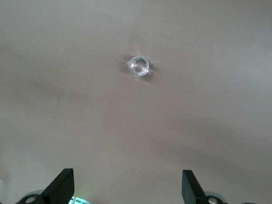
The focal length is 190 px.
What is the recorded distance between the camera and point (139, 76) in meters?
0.506

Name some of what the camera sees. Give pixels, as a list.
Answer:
- glass (138,66)

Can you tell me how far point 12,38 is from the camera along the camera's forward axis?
52.8 cm

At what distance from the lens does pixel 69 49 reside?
1.689 ft

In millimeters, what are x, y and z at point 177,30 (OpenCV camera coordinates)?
(106, -181, 468)

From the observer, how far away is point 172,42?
1.563 ft

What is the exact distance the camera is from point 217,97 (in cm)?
49.5

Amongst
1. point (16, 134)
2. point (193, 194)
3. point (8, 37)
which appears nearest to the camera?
point (193, 194)

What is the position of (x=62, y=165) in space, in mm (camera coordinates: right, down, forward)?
(-244, 209, 609)

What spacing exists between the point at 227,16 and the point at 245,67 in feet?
0.445

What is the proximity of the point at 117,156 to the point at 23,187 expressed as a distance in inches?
14.48

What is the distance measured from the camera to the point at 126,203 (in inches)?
24.13

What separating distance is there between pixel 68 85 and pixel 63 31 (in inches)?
5.72

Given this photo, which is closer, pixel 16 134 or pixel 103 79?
pixel 103 79

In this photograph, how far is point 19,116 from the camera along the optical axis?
1.920 ft

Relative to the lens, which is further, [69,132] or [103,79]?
[69,132]

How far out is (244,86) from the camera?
48.0 cm

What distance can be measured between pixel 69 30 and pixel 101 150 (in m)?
0.357
